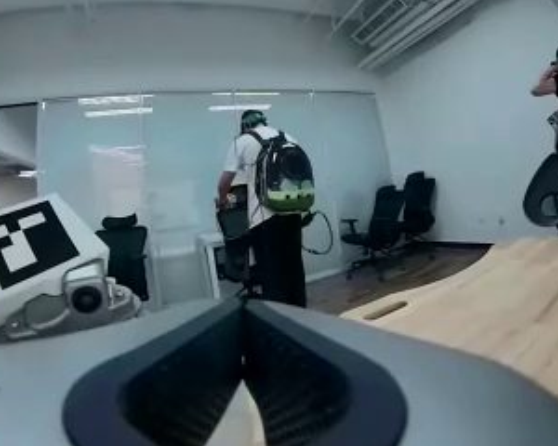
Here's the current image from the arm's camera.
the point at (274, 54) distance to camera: 3.09 m
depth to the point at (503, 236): 2.79 m
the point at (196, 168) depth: 2.90 m
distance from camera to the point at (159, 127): 2.71 m
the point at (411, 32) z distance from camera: 2.76 m
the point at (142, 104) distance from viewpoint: 2.61 m
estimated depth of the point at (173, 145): 2.79 m
